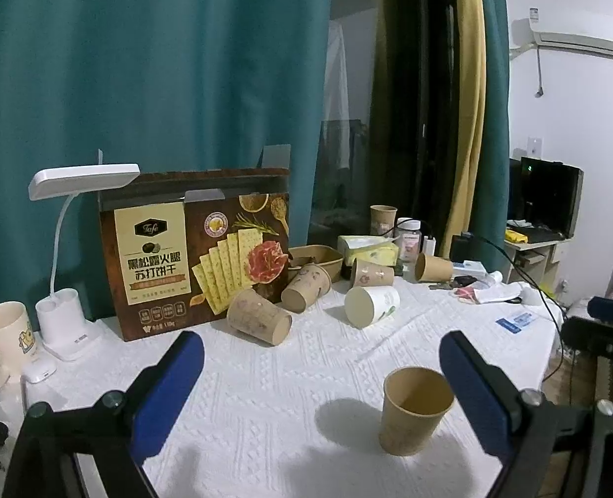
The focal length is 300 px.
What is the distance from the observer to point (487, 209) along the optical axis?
3.577 feet

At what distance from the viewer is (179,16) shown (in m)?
0.394

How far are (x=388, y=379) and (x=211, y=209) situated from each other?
0.351 meters

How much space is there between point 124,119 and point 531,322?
0.866 m

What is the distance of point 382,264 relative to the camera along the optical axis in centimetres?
63.5

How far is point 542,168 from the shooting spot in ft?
4.790

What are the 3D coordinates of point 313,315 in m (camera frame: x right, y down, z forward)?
(0.012, 0.122, 0.546)

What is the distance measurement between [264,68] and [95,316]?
601 mm

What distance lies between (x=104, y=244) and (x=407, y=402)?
1.464 feet

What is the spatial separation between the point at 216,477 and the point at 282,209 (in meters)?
0.437

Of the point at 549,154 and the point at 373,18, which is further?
the point at 549,154

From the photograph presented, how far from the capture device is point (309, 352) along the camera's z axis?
44.2 cm

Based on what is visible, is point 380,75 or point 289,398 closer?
point 289,398

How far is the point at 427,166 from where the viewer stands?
1.219 metres

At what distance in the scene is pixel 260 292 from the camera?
0.559m

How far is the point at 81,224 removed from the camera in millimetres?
435

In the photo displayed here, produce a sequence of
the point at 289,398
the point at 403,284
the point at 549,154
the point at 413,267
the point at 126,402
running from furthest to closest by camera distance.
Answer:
the point at 549,154 → the point at 413,267 → the point at 403,284 → the point at 289,398 → the point at 126,402

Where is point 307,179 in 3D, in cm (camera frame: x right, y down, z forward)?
(0.2, -15.2, 65.5)

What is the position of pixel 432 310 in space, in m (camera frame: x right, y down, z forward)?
(0.250, 0.123, 0.561)

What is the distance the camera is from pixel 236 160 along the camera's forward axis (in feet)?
1.978

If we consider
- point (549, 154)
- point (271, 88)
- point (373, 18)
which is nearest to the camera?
point (271, 88)

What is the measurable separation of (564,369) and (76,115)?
221.2 centimetres

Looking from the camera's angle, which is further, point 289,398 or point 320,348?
point 320,348
